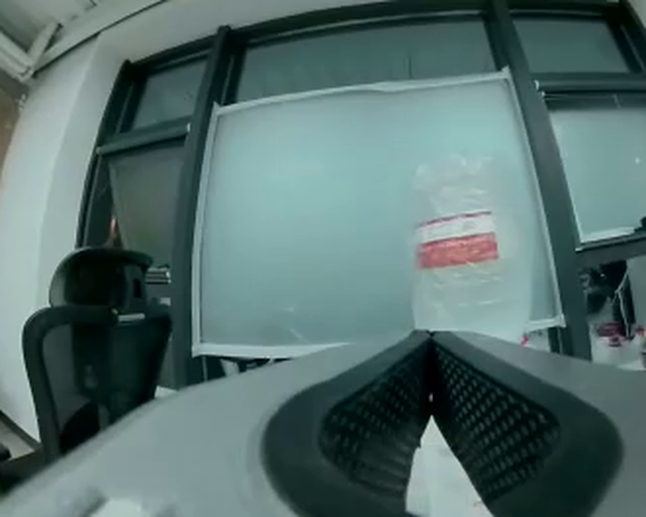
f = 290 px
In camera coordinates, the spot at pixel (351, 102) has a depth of 4.3 feet.
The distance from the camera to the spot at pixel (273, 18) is 4.8 feet.
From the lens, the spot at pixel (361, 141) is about 4.2 feet away.
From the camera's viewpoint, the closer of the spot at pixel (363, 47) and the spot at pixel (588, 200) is the spot at pixel (588, 200).
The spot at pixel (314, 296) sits 4.3 feet from the camera.
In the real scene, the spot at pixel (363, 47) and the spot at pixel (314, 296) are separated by 4.5 feet, point to point.
